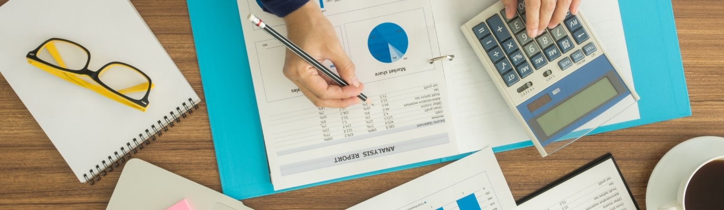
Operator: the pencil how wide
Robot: Edge to edge, the pencil spans 0.2 inches.
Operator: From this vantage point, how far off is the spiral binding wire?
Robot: Measured from the camera, the spiral binding wire is 24.1 inches away.
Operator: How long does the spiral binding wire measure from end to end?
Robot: At its longest, the spiral binding wire measures roughly 6.1 inches.
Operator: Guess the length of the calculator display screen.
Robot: The span of the calculator display screen along its longest direction is 3.7 inches.
